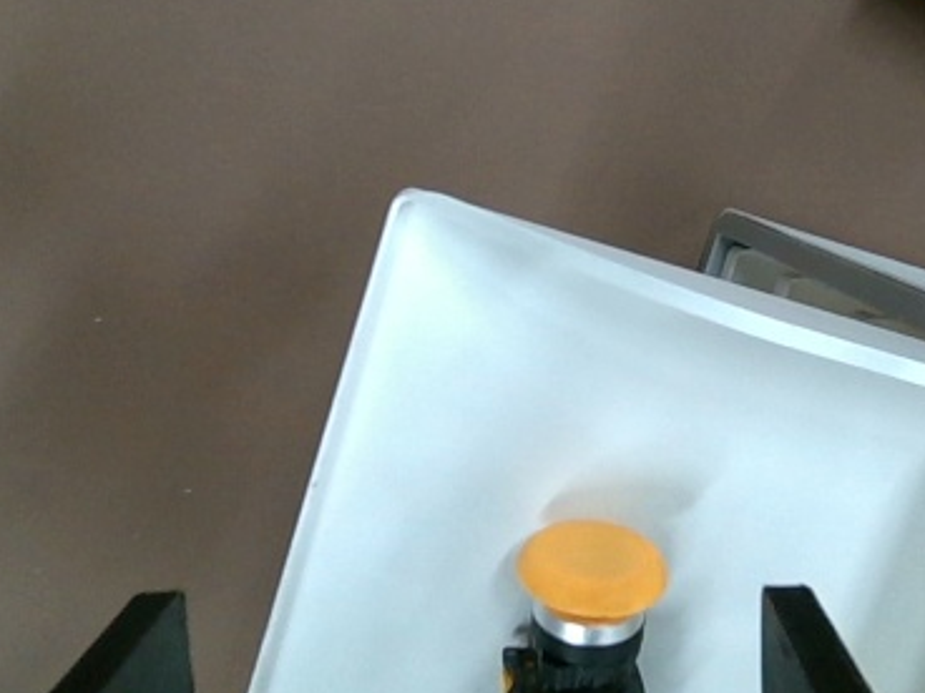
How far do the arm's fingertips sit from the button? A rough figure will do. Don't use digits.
nine centimetres
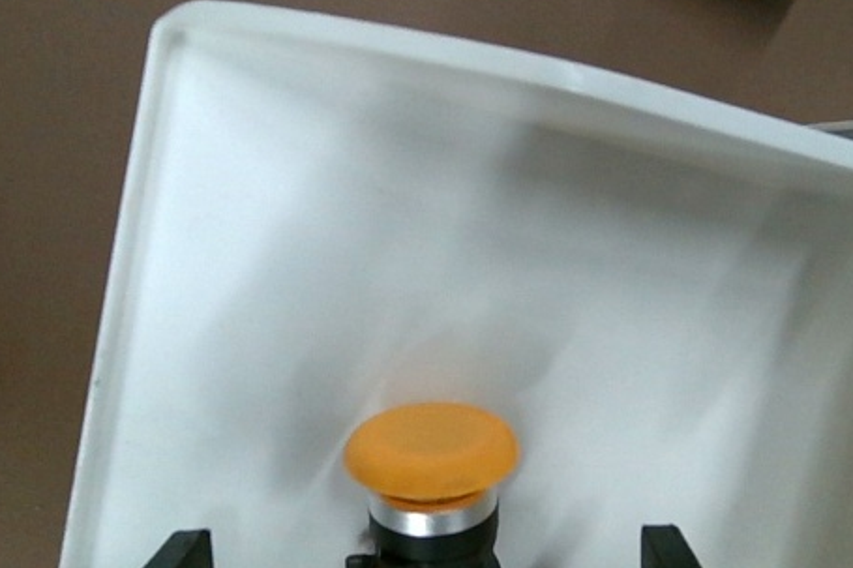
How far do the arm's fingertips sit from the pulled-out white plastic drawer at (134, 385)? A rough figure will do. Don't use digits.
seven centimetres
